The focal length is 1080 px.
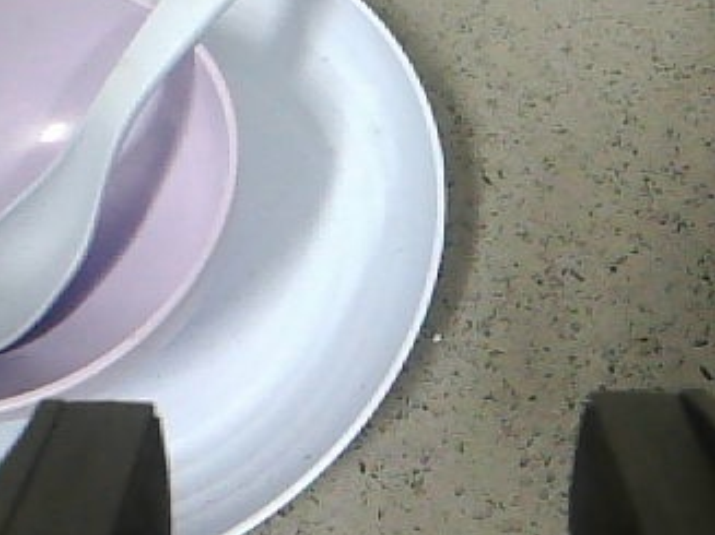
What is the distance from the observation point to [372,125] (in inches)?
13.62

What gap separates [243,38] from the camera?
36.7cm

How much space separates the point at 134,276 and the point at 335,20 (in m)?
0.106

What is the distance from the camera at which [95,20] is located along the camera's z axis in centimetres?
32.8

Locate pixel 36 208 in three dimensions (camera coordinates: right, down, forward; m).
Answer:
(-0.096, -0.018, 0.326)

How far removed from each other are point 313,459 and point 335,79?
0.130m

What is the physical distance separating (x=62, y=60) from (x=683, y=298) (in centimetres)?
20.8

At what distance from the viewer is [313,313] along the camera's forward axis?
0.328 metres

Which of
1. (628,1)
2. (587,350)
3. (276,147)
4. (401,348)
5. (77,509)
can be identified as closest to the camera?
(77,509)

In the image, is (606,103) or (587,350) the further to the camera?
(606,103)

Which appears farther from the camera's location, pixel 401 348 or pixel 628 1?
pixel 628 1

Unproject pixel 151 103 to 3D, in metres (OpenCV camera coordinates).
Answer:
(-0.064, -0.051, 0.334)

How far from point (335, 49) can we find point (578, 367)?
129mm

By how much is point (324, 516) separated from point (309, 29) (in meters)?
0.157

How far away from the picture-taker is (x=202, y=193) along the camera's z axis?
32.6 centimetres

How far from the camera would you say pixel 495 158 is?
0.354 meters

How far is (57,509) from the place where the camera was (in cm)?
9.7

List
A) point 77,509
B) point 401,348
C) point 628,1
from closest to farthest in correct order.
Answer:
point 77,509, point 401,348, point 628,1

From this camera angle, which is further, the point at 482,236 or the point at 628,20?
the point at 628,20

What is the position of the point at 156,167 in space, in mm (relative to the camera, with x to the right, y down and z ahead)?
(-63, -32, 341)

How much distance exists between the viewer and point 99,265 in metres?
0.334

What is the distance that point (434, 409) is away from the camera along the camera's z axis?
0.321 m

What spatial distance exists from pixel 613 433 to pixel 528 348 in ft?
0.713
